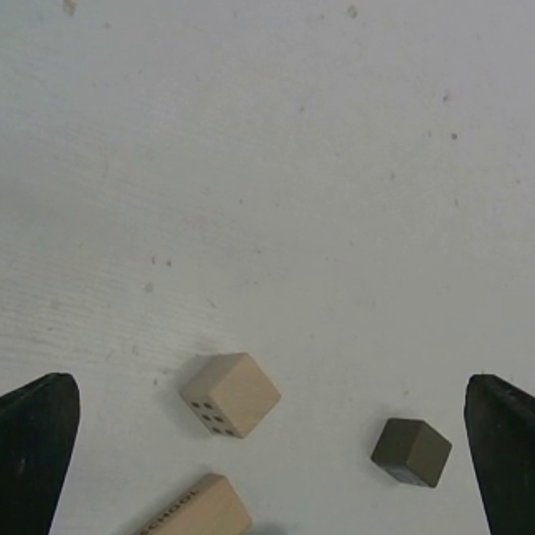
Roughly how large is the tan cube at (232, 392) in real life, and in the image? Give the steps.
True span: about 3.9 cm
Edges: (202, 423), (259, 366)
Span in pixels = sqrt((259 - 202)^2 + (423 - 366)^2) = 81 px
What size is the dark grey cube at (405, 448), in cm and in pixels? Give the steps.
True span: about 3.9 cm
Edges: (380, 438), (444, 464)
Span in pixels = sqrt((444 - 380)^2 + (464 - 438)^2) = 69 px
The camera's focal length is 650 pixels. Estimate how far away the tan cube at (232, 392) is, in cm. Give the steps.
Depth = focal length * true span / span in pixels = 650 * 3.9 / 81 = 31.3 cm
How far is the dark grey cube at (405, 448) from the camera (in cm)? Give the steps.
Depth = focal length * true span / span in pixels = 650 * 3.9 / 69 = 36.7 cm
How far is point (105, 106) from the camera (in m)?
0.31
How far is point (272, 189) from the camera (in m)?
0.36
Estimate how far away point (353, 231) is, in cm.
38.7
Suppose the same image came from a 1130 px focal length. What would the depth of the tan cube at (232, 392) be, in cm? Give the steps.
Depth = focal length * true span / span in pixels = 1130 * 3.9 / 81 = 54.4 cm
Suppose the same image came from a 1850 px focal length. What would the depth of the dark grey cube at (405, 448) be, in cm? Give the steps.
Depth = focal length * true span / span in pixels = 1850 * 3.9 / 69 = 104.6 cm
